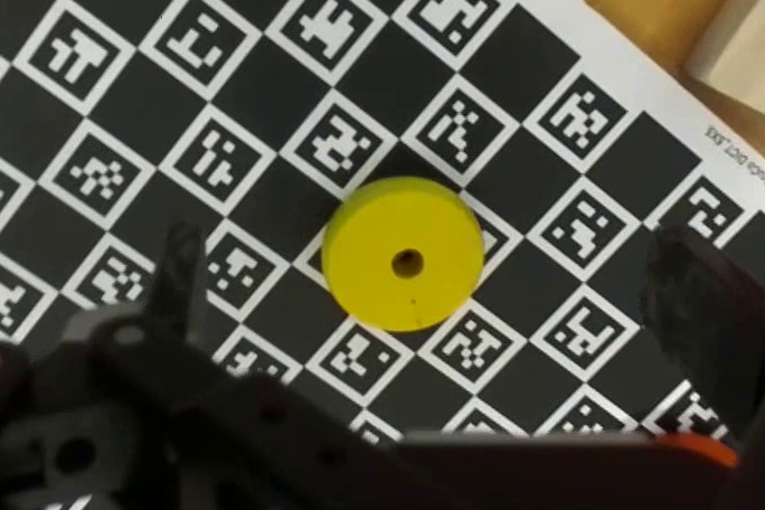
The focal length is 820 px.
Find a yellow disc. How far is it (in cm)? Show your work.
Location: (402, 251)
Opposite edges: (321, 253), (482, 253)
Apparent size = 482 − 321 = 161 px
Actual size ≈ 3.7 cm
Distance from the camera = focal length × actual size / apparent size = 820 × 3.7 / 161 = 18.8 cm
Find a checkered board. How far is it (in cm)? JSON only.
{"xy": [213, 25], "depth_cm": 18.1}
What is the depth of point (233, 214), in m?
0.194
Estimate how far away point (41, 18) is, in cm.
18.0
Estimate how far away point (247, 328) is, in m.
0.203
